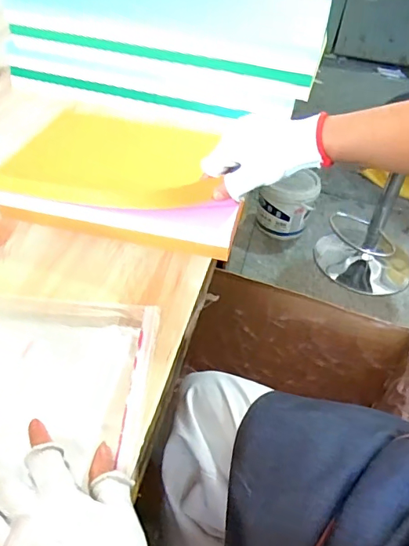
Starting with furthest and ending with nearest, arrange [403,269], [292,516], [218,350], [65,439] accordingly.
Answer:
[403,269] → [218,350] → [292,516] → [65,439]

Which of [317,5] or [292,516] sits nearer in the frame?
[292,516]

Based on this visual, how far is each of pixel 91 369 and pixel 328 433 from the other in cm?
24.8

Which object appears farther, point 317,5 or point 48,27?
point 317,5

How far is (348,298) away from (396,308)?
6.92 inches

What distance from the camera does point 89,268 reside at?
1.751 feet

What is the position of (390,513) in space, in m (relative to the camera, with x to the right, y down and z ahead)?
(0.157, 0.203, 0.384)

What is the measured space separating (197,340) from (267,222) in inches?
30.38

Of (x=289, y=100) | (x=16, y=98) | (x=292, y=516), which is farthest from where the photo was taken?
(x=16, y=98)

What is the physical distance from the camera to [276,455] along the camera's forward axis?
1.545ft

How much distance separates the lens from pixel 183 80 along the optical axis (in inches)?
30.74

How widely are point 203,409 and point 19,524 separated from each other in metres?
0.276

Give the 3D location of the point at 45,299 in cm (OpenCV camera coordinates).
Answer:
(-16.5, 2.8, 48.2)

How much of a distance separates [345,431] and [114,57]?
2.178 feet

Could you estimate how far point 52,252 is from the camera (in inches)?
21.34

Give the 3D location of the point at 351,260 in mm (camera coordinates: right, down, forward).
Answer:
(549, -48, 1719)

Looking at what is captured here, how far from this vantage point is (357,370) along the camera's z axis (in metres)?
1.056

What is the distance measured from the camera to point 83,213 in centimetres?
55.7

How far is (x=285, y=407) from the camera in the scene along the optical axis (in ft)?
1.705

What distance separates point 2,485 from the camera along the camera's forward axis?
0.326 meters

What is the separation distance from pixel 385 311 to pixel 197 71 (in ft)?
3.883

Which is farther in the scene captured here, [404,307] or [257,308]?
[404,307]

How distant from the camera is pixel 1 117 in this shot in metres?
0.803
